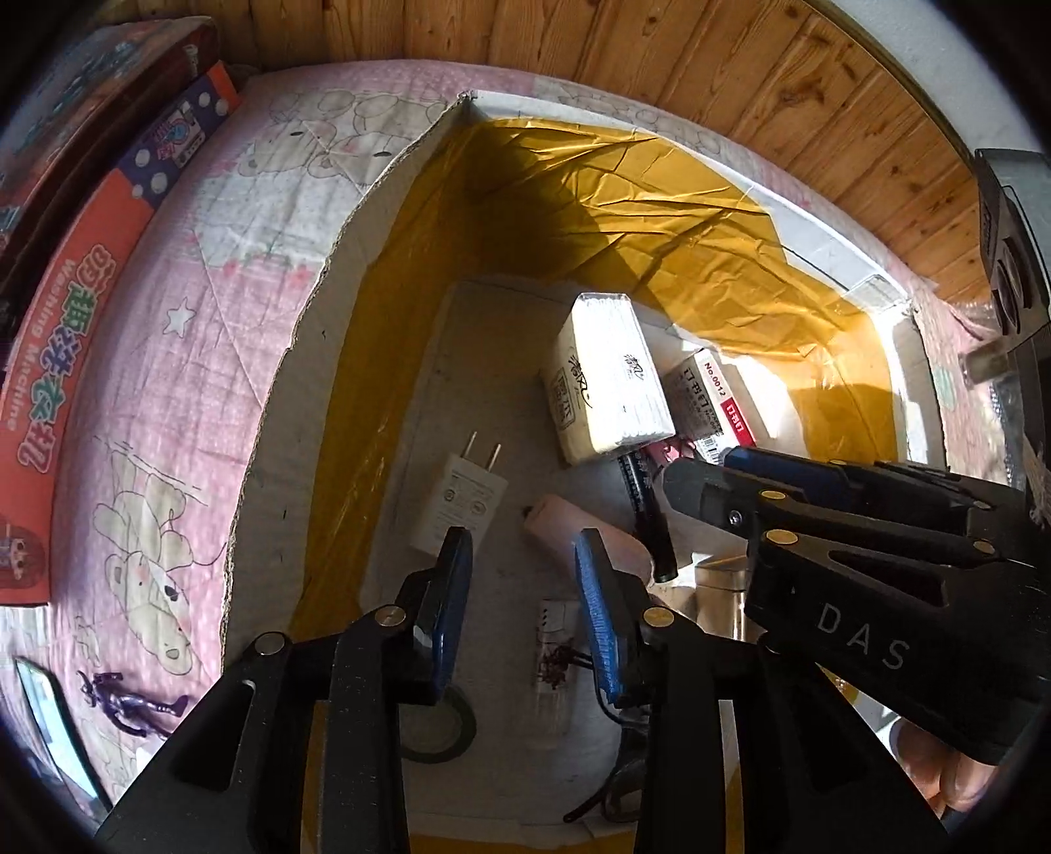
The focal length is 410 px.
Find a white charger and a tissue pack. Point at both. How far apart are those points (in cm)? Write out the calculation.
White charger: pixel (460, 503), depth ≈ 18.3 cm
Tissue pack: pixel (608, 387), depth ≈ 13.2 cm
Gap across the image ≈ 7.3 cm
Depth gap = 18.3 - 13.2 = 5.1 cm
Straight-line distance = √(gap across the image² + depth gap²) = √(7.3² + 5.1²) = 8.9 cm
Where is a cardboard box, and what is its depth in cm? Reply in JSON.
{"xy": [329, 315], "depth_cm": 8.1}
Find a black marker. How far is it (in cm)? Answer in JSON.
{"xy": [648, 519], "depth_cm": 18.8}
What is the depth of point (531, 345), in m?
0.21
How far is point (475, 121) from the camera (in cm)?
10.5
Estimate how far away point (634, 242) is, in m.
0.16
